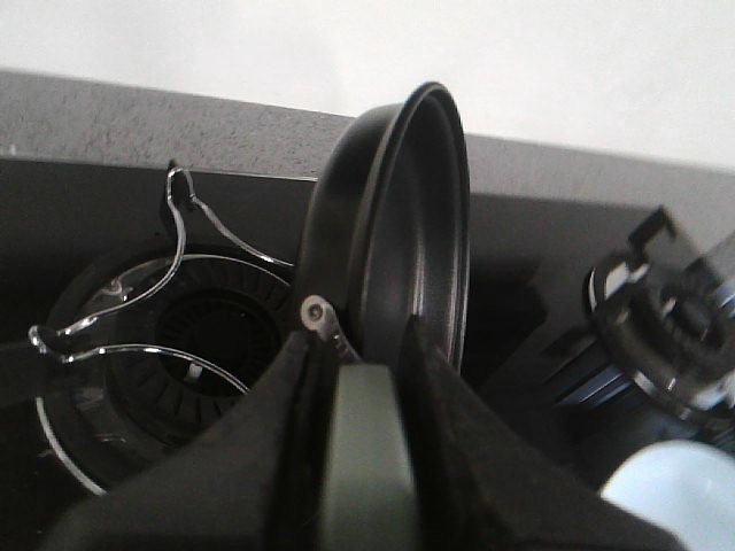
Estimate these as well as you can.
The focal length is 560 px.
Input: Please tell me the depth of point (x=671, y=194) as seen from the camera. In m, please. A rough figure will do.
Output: about 0.76 m
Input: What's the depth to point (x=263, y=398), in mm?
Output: about 88 mm
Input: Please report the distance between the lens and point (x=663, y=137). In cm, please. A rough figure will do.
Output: about 77 cm
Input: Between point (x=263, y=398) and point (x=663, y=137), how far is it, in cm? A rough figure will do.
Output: about 81 cm
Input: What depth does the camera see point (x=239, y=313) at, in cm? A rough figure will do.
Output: about 34 cm
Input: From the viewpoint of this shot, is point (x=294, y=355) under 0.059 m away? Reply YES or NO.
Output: NO
